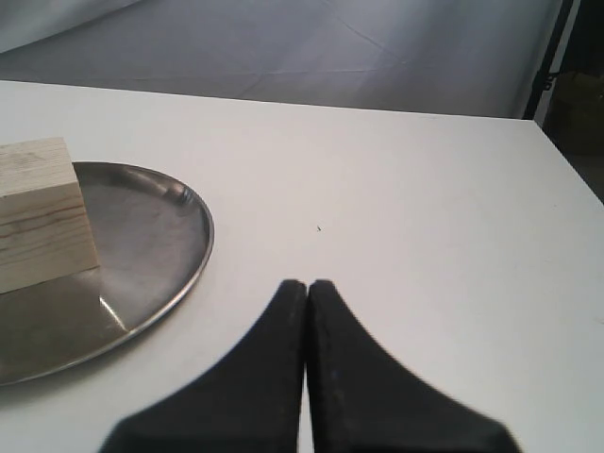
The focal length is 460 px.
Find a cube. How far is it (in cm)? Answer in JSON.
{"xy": [38, 212], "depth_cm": 32.6}
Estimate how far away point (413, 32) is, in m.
1.05
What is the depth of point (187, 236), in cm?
40.5
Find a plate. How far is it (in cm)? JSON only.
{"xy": [160, 236], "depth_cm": 40.7}
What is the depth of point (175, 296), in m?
0.34
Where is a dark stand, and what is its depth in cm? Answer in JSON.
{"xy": [552, 56], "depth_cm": 105.1}
